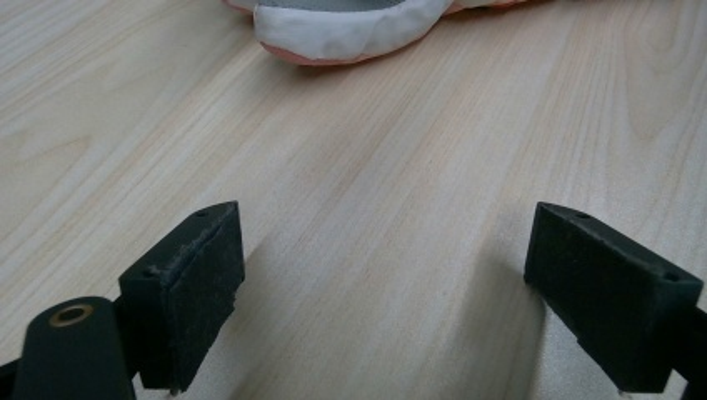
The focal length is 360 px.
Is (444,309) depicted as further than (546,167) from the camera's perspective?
No

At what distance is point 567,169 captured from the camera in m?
0.12

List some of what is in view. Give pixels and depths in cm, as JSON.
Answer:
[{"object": "glove", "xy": [340, 27], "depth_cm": 12.1}]

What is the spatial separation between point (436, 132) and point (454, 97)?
0.062ft

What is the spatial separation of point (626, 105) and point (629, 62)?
25 millimetres

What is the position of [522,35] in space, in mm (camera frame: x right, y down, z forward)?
(72, -70, 153)

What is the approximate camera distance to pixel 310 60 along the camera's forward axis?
12.7 centimetres

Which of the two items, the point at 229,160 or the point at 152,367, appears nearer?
the point at 152,367

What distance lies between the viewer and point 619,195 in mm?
117

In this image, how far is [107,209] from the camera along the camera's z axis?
113 mm

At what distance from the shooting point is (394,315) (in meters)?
0.10

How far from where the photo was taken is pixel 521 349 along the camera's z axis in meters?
0.10

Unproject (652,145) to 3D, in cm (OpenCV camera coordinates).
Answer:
(10.6, -1.9, 12.7)

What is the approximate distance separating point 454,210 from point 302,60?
0.240 ft

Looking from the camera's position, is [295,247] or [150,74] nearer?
[295,247]

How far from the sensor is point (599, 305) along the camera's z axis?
66 mm

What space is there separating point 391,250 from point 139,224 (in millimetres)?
78

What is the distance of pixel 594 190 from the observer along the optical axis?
0.12m
